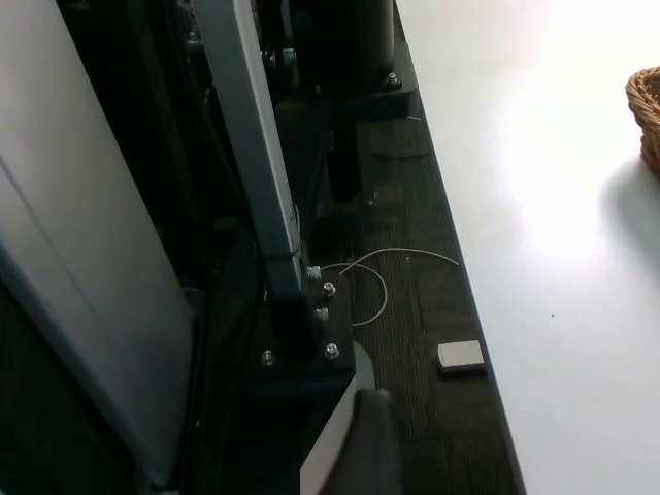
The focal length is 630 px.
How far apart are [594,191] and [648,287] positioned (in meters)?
0.114

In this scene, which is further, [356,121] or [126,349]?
[356,121]

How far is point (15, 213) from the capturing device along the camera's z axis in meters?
0.274

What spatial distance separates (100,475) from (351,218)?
1354mm

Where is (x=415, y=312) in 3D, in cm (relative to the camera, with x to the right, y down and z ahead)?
(19.5, 10.8, 141.9)

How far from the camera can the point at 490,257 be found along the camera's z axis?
51.7cm

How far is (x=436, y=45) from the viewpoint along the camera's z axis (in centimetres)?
75.4

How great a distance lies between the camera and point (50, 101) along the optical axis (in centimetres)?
31.8

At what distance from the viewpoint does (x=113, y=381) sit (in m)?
0.342

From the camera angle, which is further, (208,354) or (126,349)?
(208,354)

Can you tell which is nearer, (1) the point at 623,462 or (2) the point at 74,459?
(2) the point at 74,459

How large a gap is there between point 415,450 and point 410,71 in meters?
0.810

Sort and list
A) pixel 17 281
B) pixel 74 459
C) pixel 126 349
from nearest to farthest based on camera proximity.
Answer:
pixel 17 281
pixel 74 459
pixel 126 349

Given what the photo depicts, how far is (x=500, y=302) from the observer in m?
0.483

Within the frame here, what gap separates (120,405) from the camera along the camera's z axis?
0.345 metres

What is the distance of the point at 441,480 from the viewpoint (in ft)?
3.786

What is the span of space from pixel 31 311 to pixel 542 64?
0.611 metres

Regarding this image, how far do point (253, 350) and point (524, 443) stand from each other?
0.600ft

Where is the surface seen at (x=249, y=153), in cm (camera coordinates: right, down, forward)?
(-3.9, -5.5, 30.6)

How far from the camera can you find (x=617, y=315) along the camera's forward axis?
0.465 metres

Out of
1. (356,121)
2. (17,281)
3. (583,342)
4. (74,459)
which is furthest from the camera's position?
(356,121)

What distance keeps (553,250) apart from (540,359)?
4.35 inches

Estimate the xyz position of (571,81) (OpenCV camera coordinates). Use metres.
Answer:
(0.259, -0.196, 0.675)
